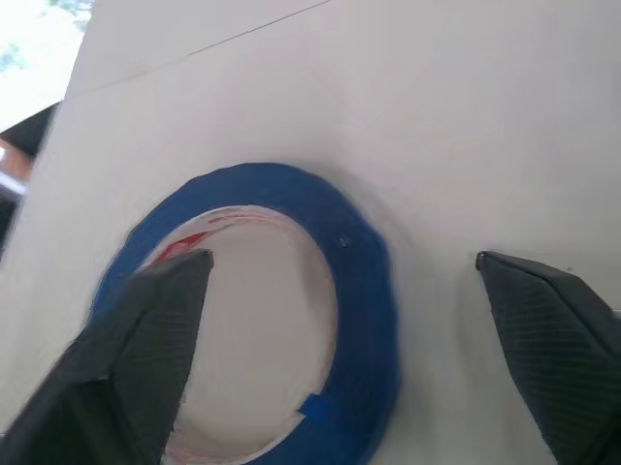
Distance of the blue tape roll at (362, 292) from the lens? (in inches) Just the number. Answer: 4.1
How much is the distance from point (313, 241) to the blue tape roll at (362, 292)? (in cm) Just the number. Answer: 2.4
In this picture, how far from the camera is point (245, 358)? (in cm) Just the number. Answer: 11.5
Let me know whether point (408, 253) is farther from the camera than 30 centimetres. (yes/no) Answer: no
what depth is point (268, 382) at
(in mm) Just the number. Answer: 110
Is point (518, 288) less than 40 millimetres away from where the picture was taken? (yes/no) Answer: no
